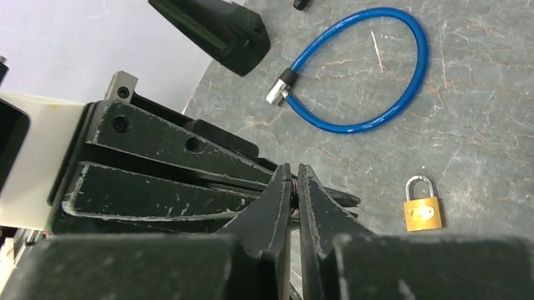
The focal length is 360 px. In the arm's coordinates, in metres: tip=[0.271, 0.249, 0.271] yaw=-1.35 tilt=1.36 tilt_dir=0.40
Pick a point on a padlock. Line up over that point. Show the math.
Padlock: pixel (423, 207)
Spot straight below the gripper: (474, 234)
Error right in the image ~ -0.041 m
Error up in the image ~ 0.029 m
Image right, in the arm's axes = (cos(yaw), sin(yaw)) = (cos(-1.35), sin(-1.35)) = (0.219, -0.976)
Image up, in the arm's axes = (-sin(yaw), cos(yaw)) = (0.976, 0.219)
Move = error right * image right + error up * image up = -0.041 * (0.219, -0.976) + 0.029 * (0.976, 0.219) = (0.019, 0.046) m
Goal = tip + move = (0.271, 0.249) + (0.019, 0.046) = (0.290, 0.295) m
Length of the move = sqrt(0.019**2 + 0.046**2) = 0.050 m
Lined up before moving (within 0.02 m)? 0.050 >= 0.02, so no
